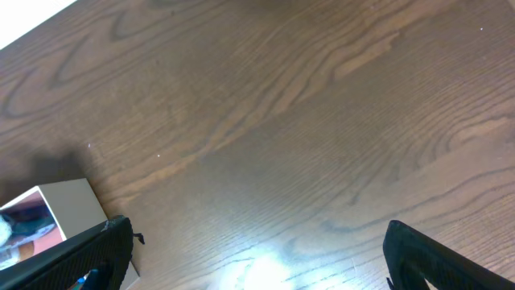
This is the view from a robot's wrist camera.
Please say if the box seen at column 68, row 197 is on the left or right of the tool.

left

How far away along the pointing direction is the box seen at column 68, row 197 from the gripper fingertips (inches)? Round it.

about 10 inches

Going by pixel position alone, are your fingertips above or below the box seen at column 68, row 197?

below

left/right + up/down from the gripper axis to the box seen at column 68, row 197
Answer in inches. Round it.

left by 11 inches / down by 6 inches

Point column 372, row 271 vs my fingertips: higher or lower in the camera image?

lower

